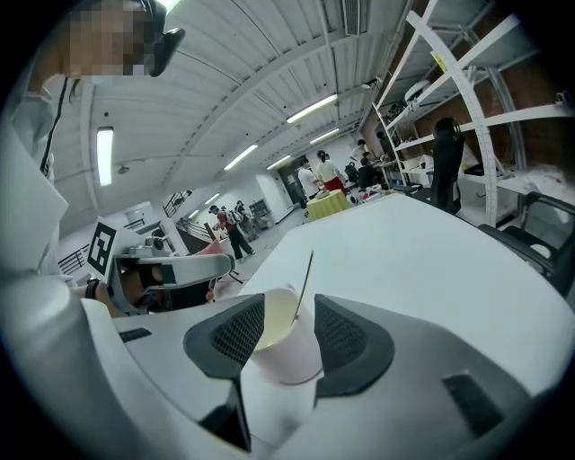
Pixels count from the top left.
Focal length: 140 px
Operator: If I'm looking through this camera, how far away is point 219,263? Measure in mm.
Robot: Around 145 millimeters.
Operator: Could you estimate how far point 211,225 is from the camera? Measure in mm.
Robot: 5064 millimeters.
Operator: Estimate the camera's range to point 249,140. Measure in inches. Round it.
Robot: About 137 inches from the camera.
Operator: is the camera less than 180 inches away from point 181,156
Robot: yes
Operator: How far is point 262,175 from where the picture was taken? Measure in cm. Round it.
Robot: 479 centimeters or so.
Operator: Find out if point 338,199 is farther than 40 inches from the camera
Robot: yes
